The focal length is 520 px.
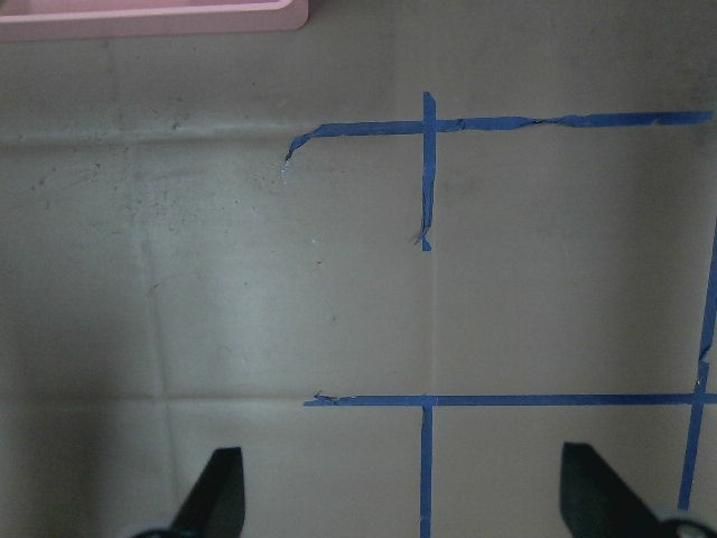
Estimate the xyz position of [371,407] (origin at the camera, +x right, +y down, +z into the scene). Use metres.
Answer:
(0.010, 0.126, 0.476)

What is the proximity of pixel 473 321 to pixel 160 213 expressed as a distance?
0.932 feet

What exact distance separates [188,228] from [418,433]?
0.276 meters

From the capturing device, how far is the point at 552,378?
46.1 centimetres

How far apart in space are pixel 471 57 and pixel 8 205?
409mm

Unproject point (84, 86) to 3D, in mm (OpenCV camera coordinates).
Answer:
(-225, -149, 424)

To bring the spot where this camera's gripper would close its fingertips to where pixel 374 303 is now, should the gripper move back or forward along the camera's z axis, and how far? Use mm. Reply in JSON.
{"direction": "forward", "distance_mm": 293}

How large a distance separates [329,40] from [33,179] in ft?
0.912

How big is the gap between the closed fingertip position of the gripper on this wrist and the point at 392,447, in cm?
34.3

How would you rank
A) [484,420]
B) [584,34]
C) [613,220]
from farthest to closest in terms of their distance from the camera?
[484,420] > [613,220] > [584,34]

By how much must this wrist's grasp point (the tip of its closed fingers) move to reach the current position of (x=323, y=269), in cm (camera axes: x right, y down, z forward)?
(-4.4, -5.7, 28.9)

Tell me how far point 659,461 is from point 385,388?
0.259m

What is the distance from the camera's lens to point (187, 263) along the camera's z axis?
0.454m

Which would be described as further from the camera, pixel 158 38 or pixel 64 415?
pixel 64 415

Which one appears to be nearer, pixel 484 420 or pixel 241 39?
pixel 241 39

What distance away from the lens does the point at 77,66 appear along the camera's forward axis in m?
0.420

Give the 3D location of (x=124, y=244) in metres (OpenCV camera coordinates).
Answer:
(-0.205, -0.021, 0.453)

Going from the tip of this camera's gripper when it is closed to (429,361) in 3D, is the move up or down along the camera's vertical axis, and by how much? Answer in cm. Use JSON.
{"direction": "down", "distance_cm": 2.4}

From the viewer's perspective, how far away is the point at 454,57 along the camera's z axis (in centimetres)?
40.4

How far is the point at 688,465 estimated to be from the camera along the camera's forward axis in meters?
0.475

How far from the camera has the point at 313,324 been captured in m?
0.461

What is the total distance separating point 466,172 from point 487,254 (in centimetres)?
7.2

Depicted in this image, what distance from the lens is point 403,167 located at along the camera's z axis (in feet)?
1.396

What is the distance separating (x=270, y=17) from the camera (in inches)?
13.87

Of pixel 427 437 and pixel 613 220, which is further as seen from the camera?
pixel 427 437

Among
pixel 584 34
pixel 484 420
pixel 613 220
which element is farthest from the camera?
pixel 484 420

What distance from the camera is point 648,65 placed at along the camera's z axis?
39.8 centimetres
